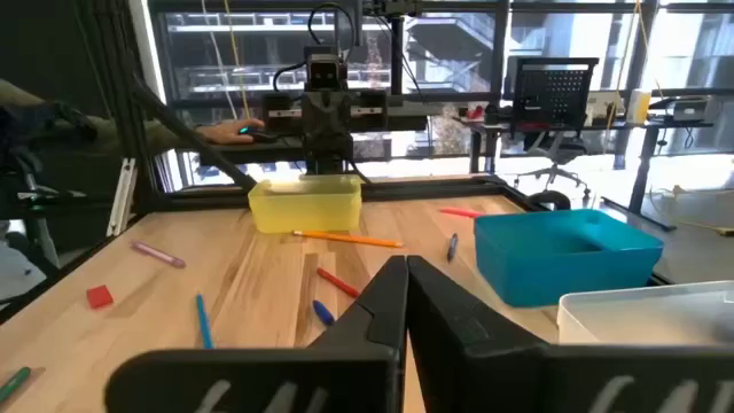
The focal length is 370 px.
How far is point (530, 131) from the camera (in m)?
2.321
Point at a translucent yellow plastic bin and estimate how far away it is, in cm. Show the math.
Location: (314, 204)
Opposite edges: (250, 206), (360, 202)
Apparent span = √((360 − 250)² + (206 − 202)²) = 110 px
True span ≈ 17.7 cm
Distance = focal length × true span ÷ apparent span = 370 × 17.7 ÷ 110 = 59.5 cm
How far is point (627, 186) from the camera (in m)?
3.424
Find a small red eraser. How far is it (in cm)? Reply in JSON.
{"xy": [98, 294], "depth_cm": 43.3}
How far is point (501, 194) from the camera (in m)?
0.794
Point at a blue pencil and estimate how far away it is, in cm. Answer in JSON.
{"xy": [200, 297], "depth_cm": 42.8}
